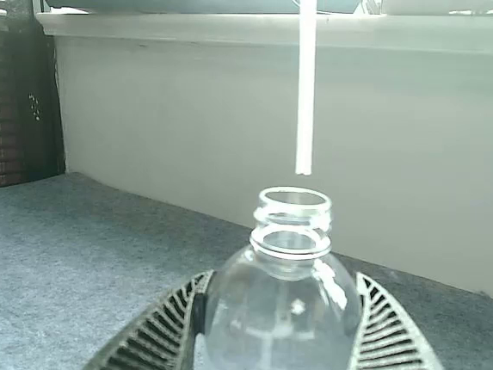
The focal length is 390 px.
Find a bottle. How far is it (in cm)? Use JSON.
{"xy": [282, 307], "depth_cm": 9.5}
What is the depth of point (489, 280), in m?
0.417
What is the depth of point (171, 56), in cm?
56.2
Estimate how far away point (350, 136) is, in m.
0.454
